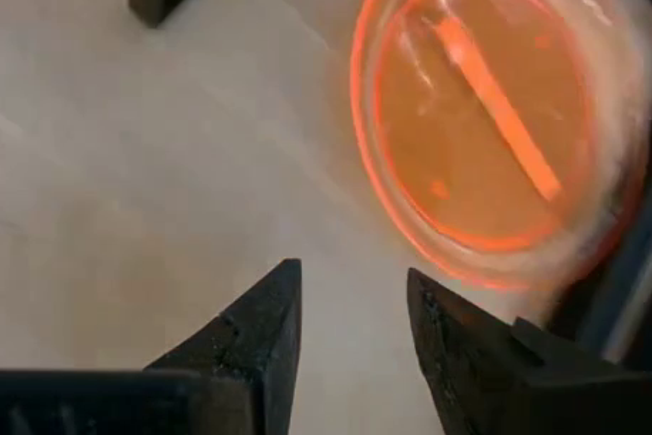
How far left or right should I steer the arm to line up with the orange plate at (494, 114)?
Right: 78 mm
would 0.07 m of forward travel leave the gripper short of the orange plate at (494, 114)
Yes
